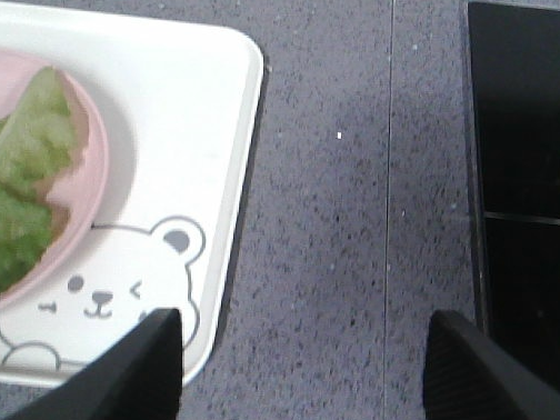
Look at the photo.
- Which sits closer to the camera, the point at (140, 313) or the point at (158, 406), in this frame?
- I'd say the point at (158, 406).
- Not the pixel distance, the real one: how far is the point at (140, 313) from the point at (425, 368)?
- approx 235 mm
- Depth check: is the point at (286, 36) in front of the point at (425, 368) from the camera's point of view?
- nope
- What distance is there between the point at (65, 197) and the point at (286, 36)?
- Close to 204 mm.
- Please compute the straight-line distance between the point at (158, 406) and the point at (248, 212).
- That's roughly 261 mm.
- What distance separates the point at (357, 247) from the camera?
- It's roughly 347 mm from the lens.
